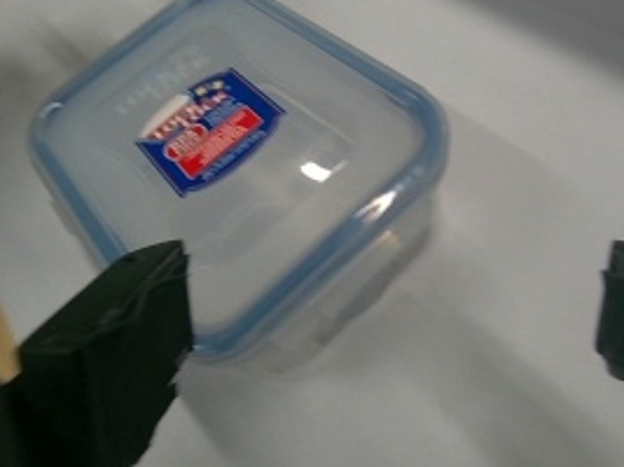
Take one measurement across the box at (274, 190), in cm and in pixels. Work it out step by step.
Actual span ~ 12.4 cm
Edge pixels: (117, 45), (383, 291)
Span in the image = sqrt((383 - 117)**2 + (291 - 45)**2) = 362 px
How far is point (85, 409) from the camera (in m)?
0.062
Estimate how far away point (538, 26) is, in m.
0.201
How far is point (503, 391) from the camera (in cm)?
14.1
